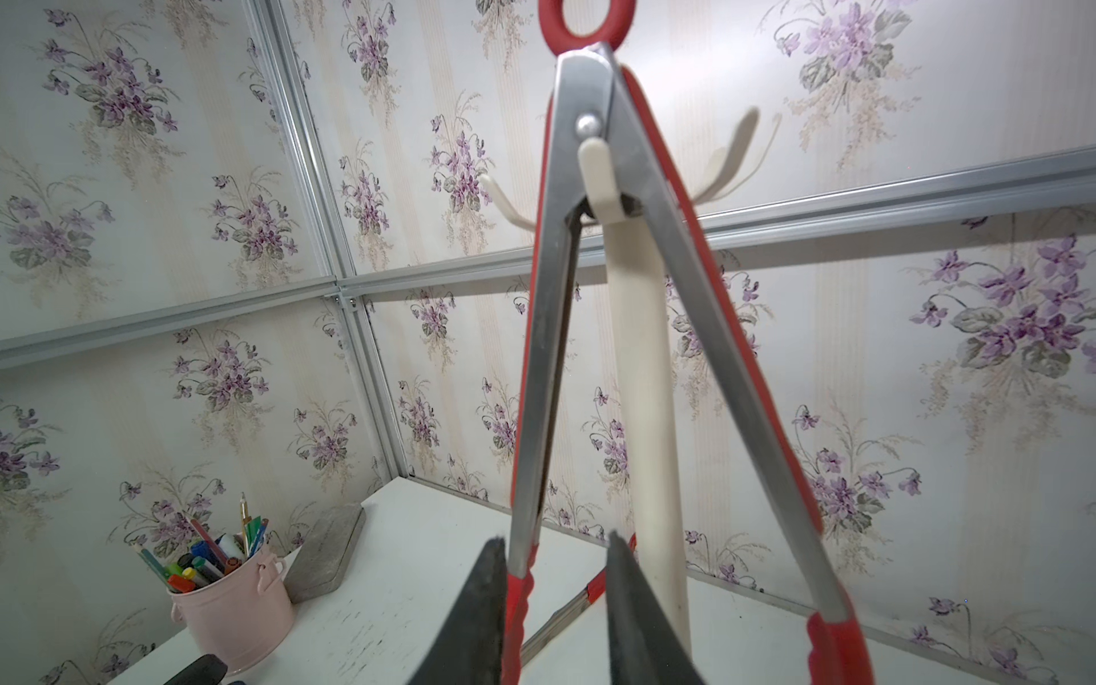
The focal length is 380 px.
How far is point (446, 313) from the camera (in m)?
0.641
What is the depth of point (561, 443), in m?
0.586
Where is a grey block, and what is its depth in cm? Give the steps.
Position in the image: (329, 552)
Edge pixels: (303, 544), (349, 562)
Apparent size = sqrt((349 - 303)**2 + (562 - 544)**2) = 49 px
True size ~ 7.7 cm
Depth = focal length * true size / apparent size = 380 * 7.7 / 49 = 59.7 cm
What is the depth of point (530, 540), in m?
0.125
